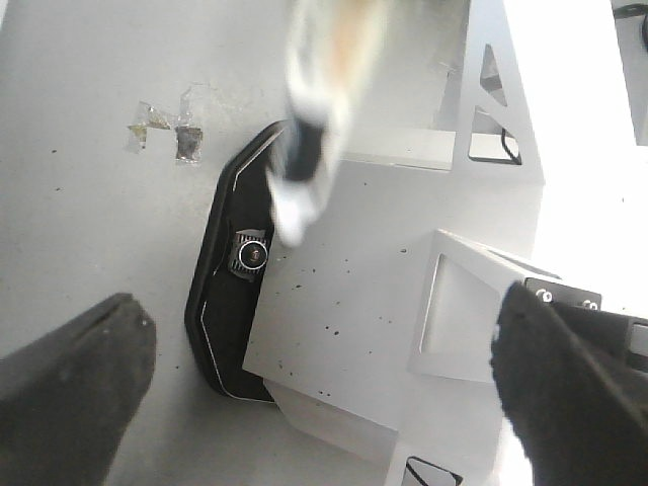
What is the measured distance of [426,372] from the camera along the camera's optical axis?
0.488m

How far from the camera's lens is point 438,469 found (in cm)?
47.2

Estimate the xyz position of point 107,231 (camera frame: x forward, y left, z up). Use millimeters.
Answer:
(916, 398, -20)

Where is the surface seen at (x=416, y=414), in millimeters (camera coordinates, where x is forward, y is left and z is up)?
(517, -95, -201)

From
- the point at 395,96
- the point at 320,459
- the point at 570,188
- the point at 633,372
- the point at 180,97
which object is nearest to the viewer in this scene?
the point at 633,372

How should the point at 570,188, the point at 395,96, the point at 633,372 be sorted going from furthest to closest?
the point at 395,96
the point at 570,188
the point at 633,372

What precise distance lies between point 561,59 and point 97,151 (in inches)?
31.13

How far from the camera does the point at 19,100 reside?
2.814ft

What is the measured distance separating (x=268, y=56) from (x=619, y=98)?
747 millimetres

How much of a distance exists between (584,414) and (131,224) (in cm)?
94.6

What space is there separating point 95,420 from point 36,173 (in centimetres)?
92.2

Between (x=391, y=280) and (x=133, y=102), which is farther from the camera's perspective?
(x=133, y=102)

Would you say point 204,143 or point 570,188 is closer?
point 570,188

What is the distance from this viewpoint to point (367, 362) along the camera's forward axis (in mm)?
598

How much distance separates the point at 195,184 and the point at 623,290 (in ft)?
2.433

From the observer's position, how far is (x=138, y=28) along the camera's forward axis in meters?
0.931

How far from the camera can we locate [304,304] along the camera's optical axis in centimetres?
73.1

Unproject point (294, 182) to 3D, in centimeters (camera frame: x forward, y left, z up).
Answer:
(23.4, 1.4, 1.8)

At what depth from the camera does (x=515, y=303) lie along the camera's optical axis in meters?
0.093

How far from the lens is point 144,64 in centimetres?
93.6

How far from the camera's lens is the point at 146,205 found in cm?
94.1

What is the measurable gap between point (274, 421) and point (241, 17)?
0.828 m

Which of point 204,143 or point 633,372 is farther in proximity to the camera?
point 204,143
